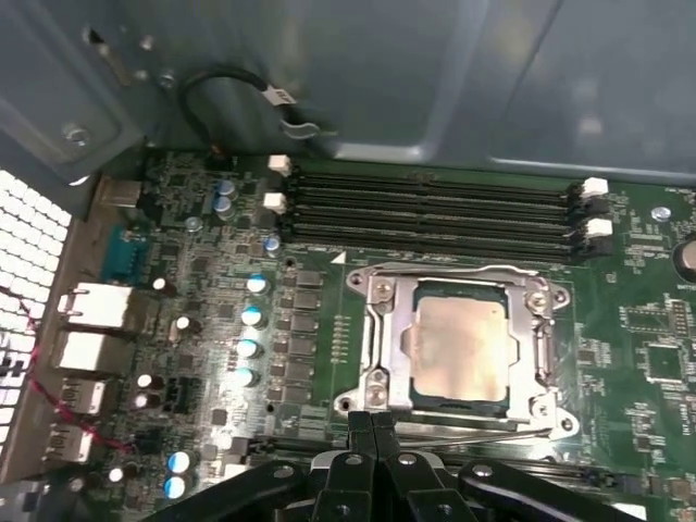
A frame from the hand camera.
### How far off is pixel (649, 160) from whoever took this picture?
7.9 inches

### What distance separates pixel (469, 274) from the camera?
7.9 inches

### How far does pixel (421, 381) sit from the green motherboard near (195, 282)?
4.4 inches

